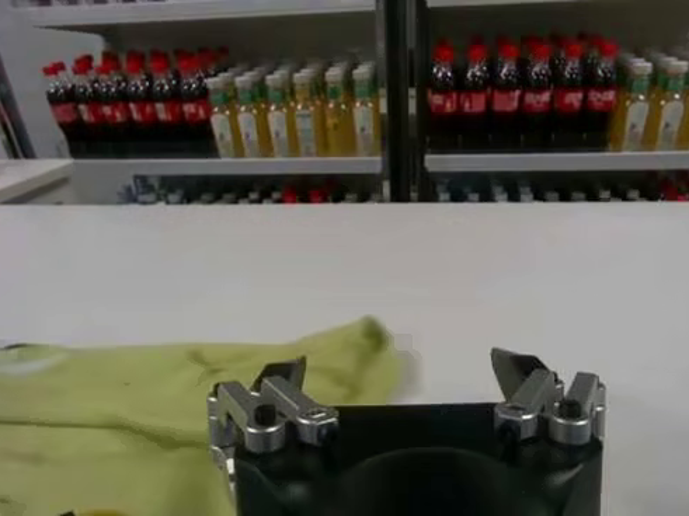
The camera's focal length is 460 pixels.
Q: Point [162, 192] and the T-shirt at [105, 412]: which is further from the camera?
A: Point [162, 192].
Q: Please tell me the depth of point [258, 230] as seen from the camera.
A: Roughly 600 millimetres.
Q: What's the range from the camera to point [331, 105]?
A: Roughly 1122 millimetres.
Q: Which of point [226, 82] and point [609, 68] is the camera farther from?
A: Point [226, 82].
Q: Check which of point [526, 31] and point [2, 302] is farther from the camera.
A: Point [526, 31].
Q: How far do you reckon point [258, 230] is from the T-shirt at [105, 412]?
A: Roughly 311 millimetres.
